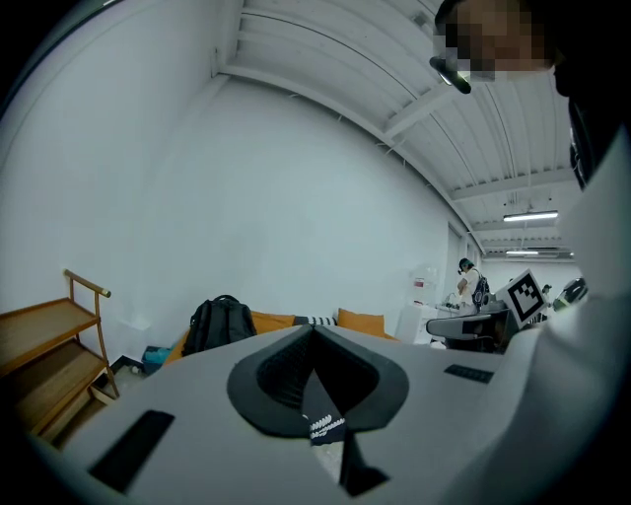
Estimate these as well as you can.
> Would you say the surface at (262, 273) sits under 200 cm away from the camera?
yep
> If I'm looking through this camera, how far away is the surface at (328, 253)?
118.5 cm
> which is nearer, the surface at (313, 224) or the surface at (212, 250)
the surface at (212, 250)
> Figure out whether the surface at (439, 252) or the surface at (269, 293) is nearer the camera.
the surface at (269, 293)
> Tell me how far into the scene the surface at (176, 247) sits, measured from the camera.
74.5 cm
